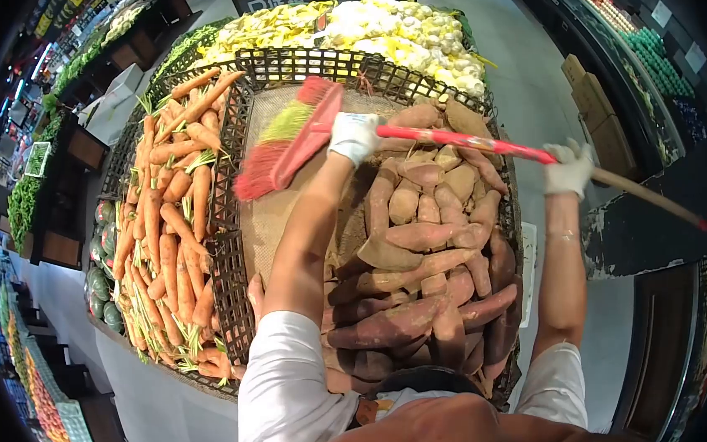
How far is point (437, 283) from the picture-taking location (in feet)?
1.35

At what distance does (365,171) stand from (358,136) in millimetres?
152

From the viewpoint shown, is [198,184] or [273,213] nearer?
[198,184]

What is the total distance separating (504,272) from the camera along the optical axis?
46.7 centimetres

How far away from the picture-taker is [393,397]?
0.26 metres

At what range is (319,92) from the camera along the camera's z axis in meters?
0.54

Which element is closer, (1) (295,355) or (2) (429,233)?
(1) (295,355)

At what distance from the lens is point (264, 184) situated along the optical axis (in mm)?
465

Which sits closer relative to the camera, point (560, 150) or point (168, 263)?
point (560, 150)

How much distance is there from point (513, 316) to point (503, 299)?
0.07 meters

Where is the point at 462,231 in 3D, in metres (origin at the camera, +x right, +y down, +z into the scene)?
(0.200, 0.018, 0.440)

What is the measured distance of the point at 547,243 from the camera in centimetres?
30.0

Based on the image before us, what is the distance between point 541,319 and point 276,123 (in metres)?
0.62

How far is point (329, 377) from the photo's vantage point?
1.354ft

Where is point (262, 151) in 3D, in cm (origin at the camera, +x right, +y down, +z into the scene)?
(-19.1, -14.6, 49.8)

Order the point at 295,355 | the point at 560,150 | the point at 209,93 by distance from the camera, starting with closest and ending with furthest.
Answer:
the point at 295,355, the point at 560,150, the point at 209,93

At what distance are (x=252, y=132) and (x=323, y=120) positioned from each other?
18.7 centimetres

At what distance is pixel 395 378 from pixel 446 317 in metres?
0.15

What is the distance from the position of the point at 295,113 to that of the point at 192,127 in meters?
0.23

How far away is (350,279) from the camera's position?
447 millimetres

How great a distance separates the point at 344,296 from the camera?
1.426ft

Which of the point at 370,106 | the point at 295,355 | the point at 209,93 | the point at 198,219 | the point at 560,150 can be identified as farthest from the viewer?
the point at 370,106

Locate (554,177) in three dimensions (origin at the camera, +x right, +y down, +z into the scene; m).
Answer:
(0.307, -0.067, 0.297)
